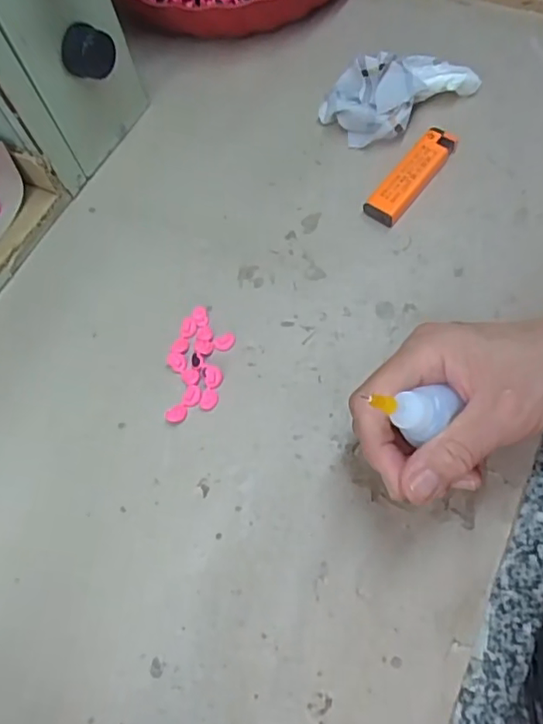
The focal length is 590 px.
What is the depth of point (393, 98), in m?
0.392
